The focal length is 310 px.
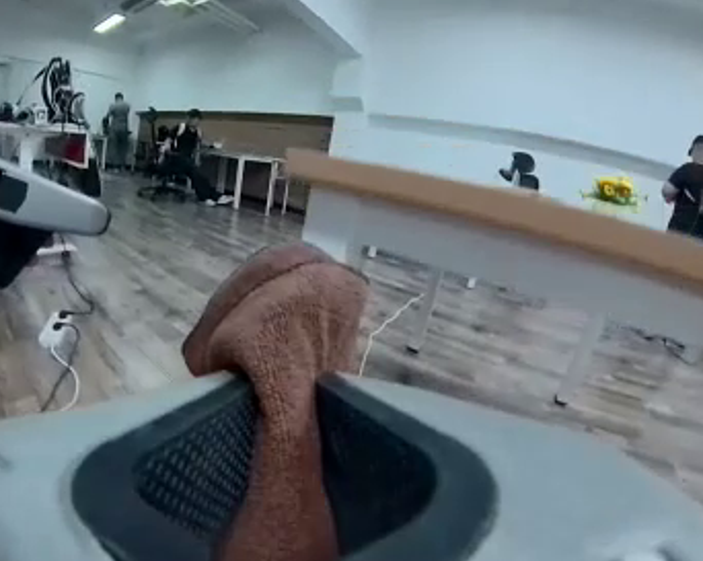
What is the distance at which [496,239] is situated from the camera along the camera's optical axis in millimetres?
241

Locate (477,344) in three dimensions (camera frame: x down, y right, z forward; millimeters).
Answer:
(352, 680, 1684)

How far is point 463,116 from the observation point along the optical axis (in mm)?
2939

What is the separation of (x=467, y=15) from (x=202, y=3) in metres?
3.30

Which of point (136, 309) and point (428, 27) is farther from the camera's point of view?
point (428, 27)

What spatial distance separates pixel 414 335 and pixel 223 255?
4.547 ft

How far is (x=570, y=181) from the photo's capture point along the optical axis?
2744mm

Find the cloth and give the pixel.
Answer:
(276, 385)

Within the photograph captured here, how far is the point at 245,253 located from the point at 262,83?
3.13 meters

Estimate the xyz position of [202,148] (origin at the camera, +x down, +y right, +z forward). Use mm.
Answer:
(-1827, -2086, 3741)

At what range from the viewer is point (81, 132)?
1.08m

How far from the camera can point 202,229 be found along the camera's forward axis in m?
2.55

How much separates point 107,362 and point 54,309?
1.460 ft

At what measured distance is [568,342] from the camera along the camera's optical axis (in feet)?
6.18

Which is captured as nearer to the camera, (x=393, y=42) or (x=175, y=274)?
(x=175, y=274)

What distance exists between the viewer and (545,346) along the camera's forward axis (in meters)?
1.79

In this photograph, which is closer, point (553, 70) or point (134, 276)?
point (134, 276)

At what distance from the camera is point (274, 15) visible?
3.34 m
